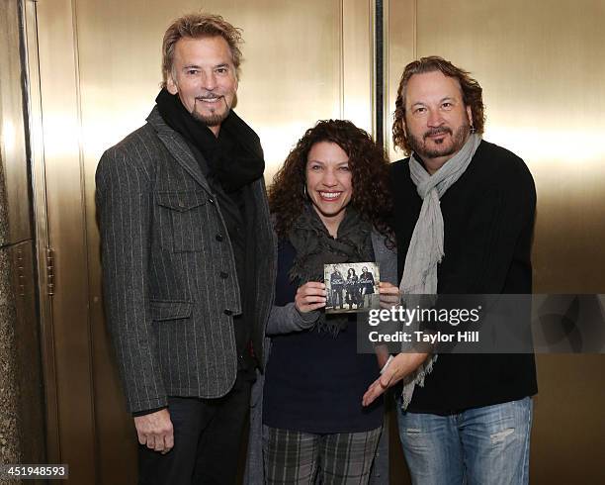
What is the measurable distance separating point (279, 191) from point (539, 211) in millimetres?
1337

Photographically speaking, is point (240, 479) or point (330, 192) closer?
point (330, 192)

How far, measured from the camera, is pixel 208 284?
215 cm

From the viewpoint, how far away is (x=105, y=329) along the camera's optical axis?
123 inches

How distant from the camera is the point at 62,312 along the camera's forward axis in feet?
10.1

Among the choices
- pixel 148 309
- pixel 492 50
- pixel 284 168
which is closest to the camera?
pixel 148 309

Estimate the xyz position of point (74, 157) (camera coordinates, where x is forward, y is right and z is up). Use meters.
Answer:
(3.04, -0.96, 0.36)

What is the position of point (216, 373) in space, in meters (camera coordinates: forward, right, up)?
(2.15, -0.26, -0.39)

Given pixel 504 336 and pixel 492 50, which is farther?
pixel 492 50

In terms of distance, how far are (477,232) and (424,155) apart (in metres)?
0.34

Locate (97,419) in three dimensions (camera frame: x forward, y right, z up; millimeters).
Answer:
(3148, -893, -768)

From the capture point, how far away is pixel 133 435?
3150 mm

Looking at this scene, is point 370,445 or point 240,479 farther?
point 240,479

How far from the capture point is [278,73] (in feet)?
10.1

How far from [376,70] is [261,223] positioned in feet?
3.47

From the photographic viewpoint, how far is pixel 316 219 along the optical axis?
246 centimetres

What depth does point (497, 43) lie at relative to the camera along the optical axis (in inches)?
122

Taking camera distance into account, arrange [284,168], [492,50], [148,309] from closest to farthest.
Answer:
[148,309] < [284,168] < [492,50]

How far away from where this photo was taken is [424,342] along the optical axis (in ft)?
7.39

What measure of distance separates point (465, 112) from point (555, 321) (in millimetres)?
1291

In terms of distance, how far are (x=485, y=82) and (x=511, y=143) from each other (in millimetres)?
288

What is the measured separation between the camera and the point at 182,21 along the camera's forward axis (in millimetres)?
2295

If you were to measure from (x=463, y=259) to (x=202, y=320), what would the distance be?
2.64ft
